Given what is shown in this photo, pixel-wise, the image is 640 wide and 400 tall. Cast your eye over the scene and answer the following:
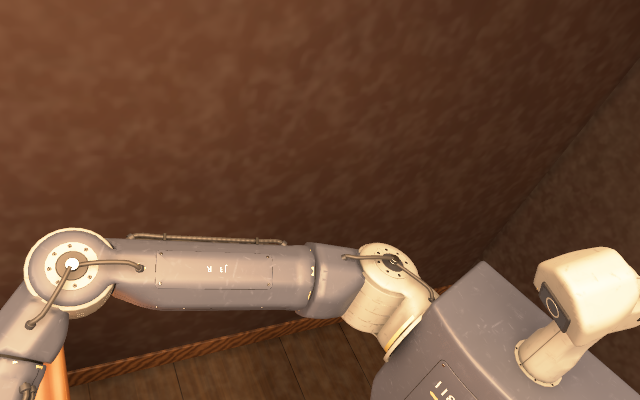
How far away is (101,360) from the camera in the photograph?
1.769m

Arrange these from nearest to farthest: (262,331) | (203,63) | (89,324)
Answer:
(203,63)
(89,324)
(262,331)

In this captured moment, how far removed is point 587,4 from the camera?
1.466 meters

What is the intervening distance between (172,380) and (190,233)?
0.754 metres

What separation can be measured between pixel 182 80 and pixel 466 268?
6.089 ft

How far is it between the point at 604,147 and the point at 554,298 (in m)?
1.614

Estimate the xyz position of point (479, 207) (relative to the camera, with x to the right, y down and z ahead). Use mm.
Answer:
(654, 31, 2112)

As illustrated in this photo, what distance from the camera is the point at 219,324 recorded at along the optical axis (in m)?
1.926

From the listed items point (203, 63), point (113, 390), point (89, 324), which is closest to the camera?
point (203, 63)

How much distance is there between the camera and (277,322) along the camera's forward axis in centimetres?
211.2

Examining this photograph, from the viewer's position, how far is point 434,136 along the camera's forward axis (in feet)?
5.326

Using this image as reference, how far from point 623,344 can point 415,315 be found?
5.184ft

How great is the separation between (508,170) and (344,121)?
887 millimetres

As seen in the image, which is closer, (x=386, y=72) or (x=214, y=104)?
(x=214, y=104)

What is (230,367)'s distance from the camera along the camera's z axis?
6.666 feet

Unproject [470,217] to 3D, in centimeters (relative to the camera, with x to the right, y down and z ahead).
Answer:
(62.7, 7.3, 214.5)

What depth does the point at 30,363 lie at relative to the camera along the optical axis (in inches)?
22.96

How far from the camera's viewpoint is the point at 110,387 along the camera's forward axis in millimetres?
1837

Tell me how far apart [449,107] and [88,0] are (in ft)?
3.365

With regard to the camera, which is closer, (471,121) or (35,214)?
(35,214)

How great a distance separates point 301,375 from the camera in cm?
210.3

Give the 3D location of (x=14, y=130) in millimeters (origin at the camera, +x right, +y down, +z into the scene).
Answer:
(-606, -138, 1023)

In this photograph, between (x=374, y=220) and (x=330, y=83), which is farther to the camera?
(x=374, y=220)
